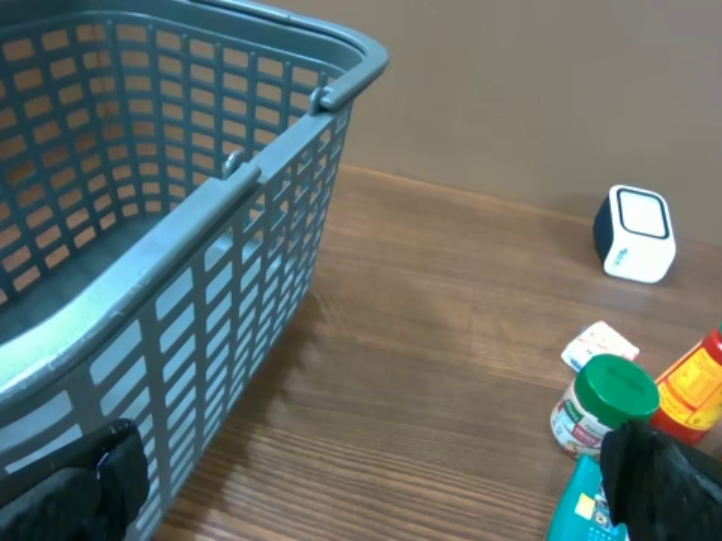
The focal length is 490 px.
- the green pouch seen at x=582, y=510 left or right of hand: Right
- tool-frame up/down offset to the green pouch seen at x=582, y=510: Down by 28 centimeters
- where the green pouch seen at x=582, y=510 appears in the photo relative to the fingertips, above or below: Below
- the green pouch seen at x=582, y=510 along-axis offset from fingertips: 20 centimeters
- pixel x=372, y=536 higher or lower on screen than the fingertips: Lower
